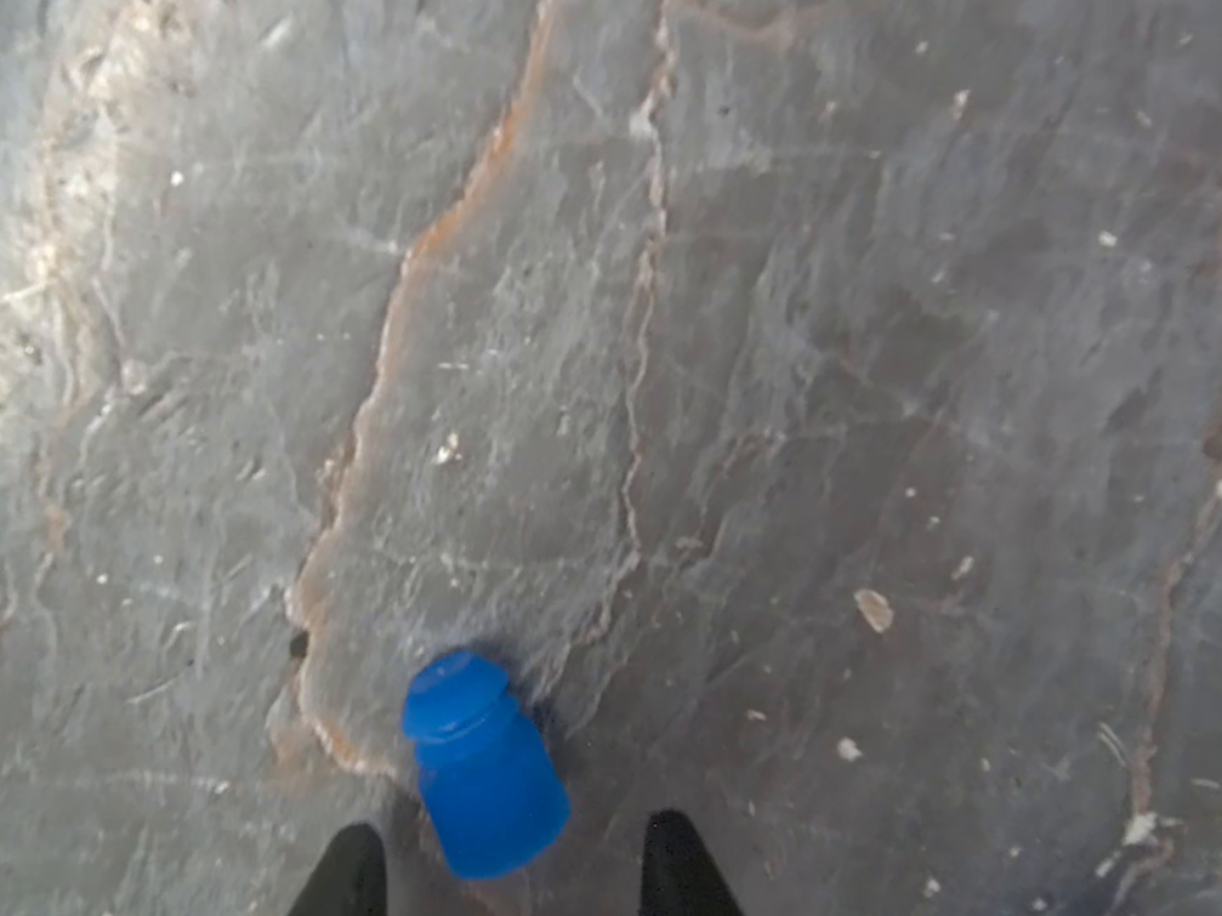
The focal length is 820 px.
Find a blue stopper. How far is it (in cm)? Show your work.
Pixel: (490, 784)
Endpoints: (420, 786), (541, 738)
Size in the image = √((541 - 420)² + (786 - 738)²) = 130 px
Physical size ≈ 1.5 cm
Distance from the camera = focal length × physical size / size in the image = 820 × 1.5 / 130 = 9.5 cm
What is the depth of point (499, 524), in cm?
10.1
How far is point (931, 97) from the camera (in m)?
0.096
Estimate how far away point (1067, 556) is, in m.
0.109
